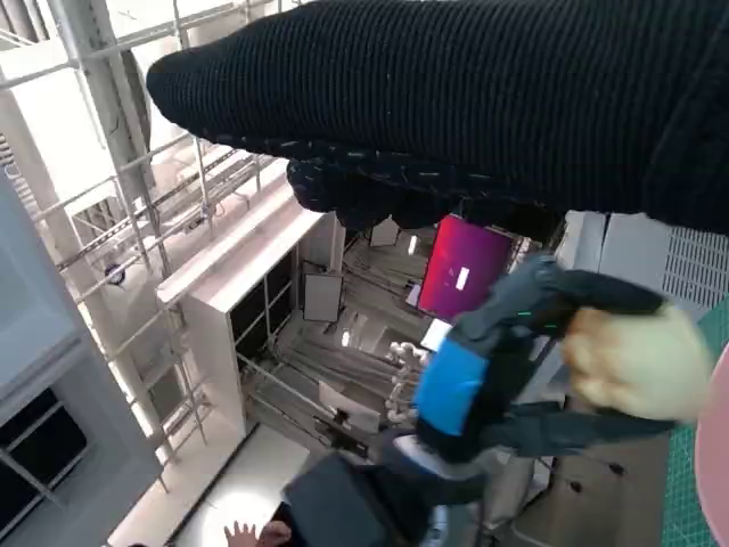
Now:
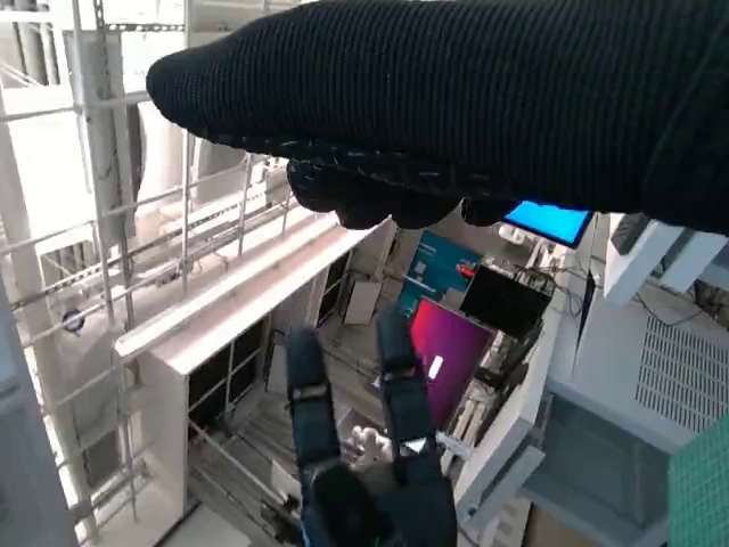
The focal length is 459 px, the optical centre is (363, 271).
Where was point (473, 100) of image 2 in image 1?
on the gripper
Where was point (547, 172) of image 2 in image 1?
on the gripper
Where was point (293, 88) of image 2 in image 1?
on the gripper
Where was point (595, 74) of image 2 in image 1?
on the gripper
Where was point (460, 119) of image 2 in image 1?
on the gripper
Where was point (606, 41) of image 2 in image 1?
on the gripper
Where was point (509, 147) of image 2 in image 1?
on the gripper
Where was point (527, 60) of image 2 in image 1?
on the gripper
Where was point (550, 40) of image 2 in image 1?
on the gripper
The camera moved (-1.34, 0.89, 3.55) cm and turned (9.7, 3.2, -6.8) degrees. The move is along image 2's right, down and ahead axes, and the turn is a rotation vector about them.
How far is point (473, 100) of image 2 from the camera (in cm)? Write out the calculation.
In image 1: it moves with the camera, so can't triangulate
Estimated depth ≈ 5.8 cm
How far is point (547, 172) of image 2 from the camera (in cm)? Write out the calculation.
In image 1: it moves with the camera, so can't triangulate
Estimated depth ≈ 5.8 cm
